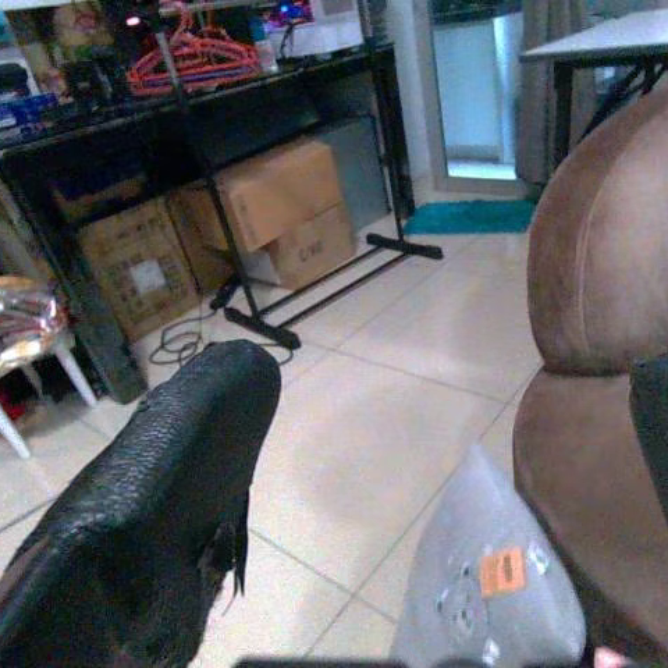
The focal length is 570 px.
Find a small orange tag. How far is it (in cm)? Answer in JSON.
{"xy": [504, 576], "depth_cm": 55.3}
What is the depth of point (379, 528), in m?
1.057
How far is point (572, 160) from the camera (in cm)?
73.9
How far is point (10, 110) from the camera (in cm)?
148.4
